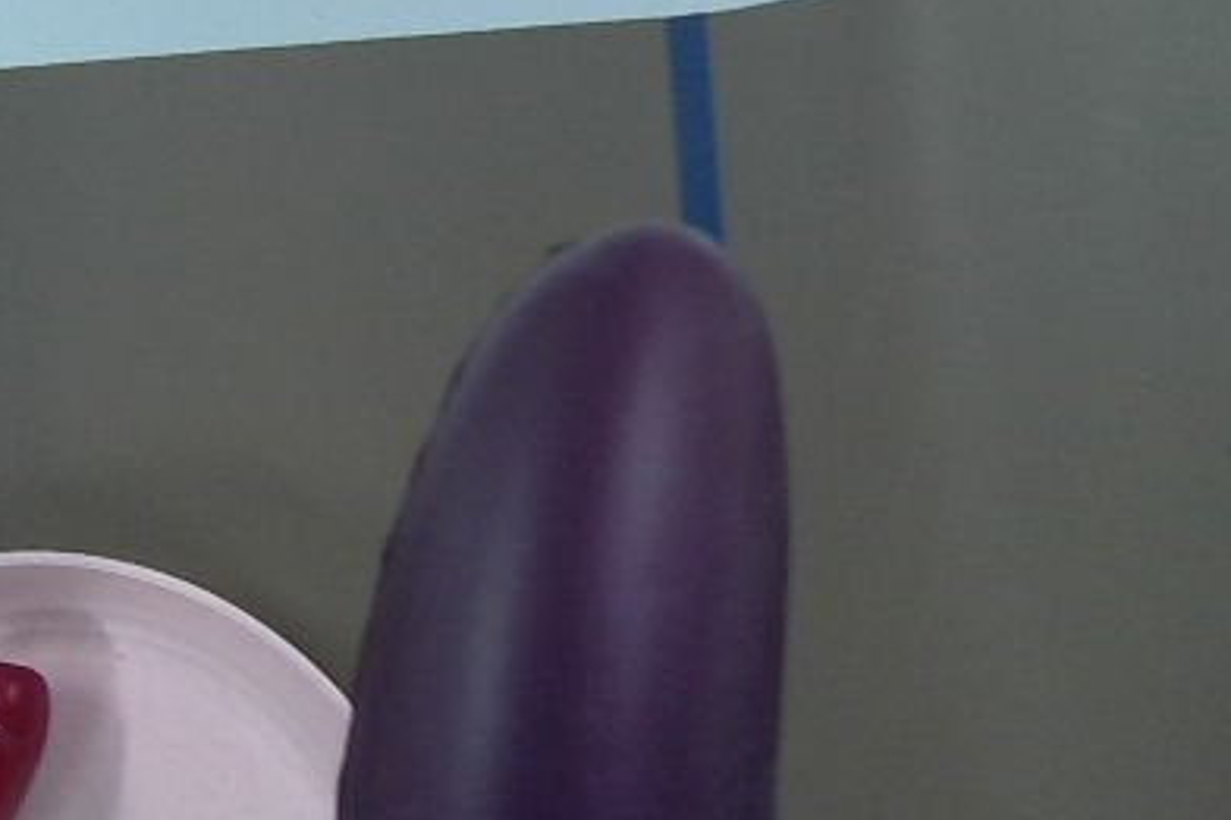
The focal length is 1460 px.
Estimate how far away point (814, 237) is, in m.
0.36
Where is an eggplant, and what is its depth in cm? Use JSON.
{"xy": [579, 758], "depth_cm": 12.0}
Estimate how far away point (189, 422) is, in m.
0.37
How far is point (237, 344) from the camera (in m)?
0.37
